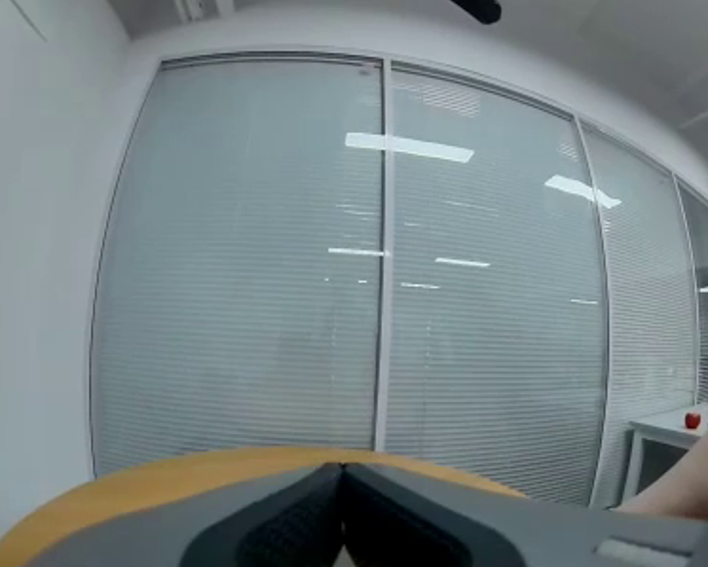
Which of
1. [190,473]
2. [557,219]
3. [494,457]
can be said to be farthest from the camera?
[557,219]

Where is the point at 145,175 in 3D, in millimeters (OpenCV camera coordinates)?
(-842, -470, 1001)

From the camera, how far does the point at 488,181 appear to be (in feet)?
3.824

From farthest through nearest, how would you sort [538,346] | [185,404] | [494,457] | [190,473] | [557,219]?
[557,219], [538,346], [494,457], [185,404], [190,473]

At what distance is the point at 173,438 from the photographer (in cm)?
80.5

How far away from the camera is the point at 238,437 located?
0.838 metres

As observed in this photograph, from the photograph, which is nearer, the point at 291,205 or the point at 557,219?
the point at 291,205

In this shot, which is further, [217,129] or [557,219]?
[557,219]

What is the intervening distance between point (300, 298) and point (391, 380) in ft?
1.390

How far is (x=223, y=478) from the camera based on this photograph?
1.767ft

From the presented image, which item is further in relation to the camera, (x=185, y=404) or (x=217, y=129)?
(x=217, y=129)

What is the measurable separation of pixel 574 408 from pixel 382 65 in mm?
1811

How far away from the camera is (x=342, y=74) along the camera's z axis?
1.215 m

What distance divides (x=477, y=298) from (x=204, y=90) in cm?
148.8

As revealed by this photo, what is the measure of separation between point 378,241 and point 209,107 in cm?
95.4

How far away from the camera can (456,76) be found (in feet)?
4.226

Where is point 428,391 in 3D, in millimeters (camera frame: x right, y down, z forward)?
(266, 379, 949)

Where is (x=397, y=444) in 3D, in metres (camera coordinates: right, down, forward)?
(0.158, 0.561, 0.896)

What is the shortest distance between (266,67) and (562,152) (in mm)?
1520

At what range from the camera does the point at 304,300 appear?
968 mm

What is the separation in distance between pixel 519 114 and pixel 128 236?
1.879m

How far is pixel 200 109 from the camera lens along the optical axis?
1094 millimetres

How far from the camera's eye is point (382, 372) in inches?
36.93
